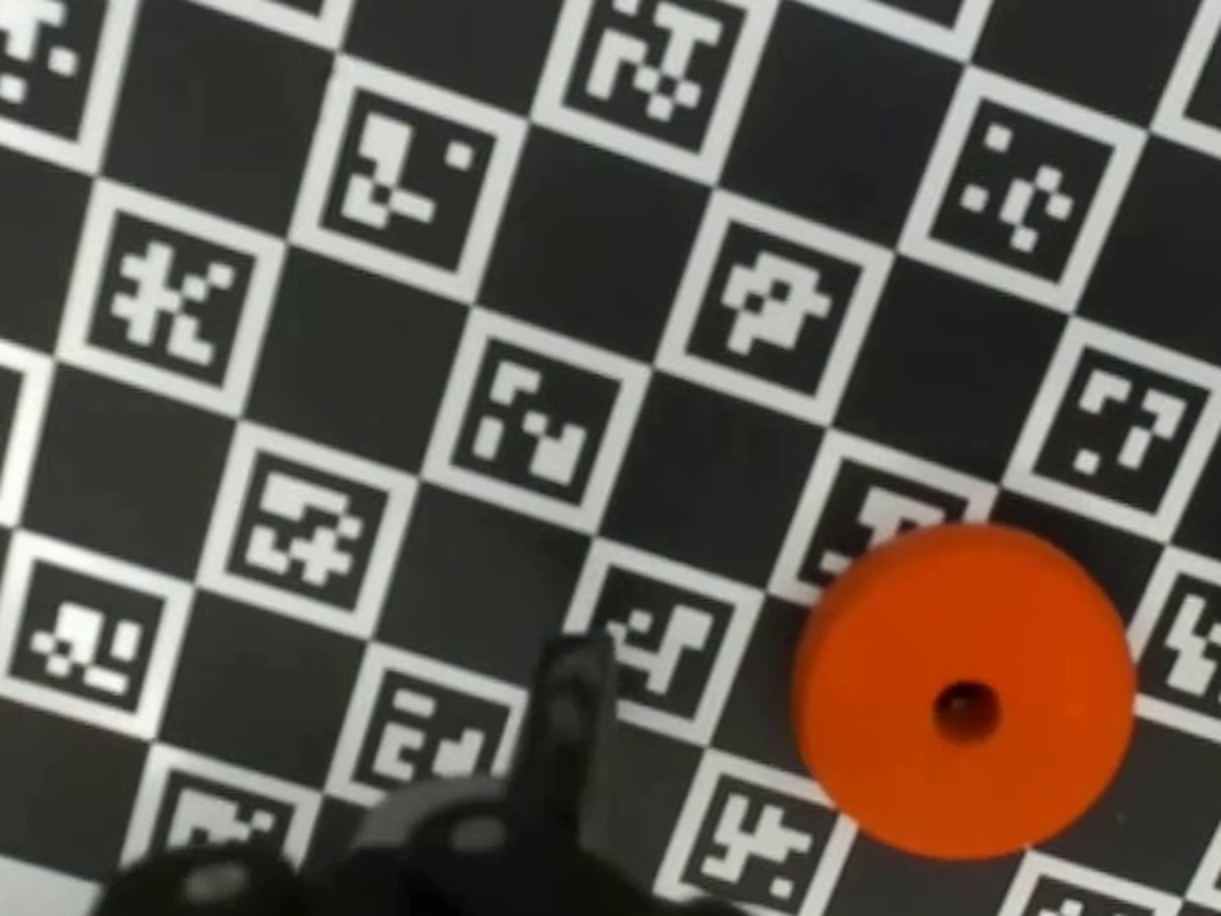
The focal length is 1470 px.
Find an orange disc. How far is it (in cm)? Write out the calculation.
Pixel: (963, 798)
Opposite edges: (790, 691), (1137, 691)
Size in the image = 1137 - 790 = 347 px
Real size ≈ 3.7 cm
Distance from the camera = focal length × real size / size in the image = 1470 × 3.7 / 347 = 15.7 cm
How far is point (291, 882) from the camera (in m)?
0.108
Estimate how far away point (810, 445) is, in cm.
15.9
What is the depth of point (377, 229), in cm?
15.2
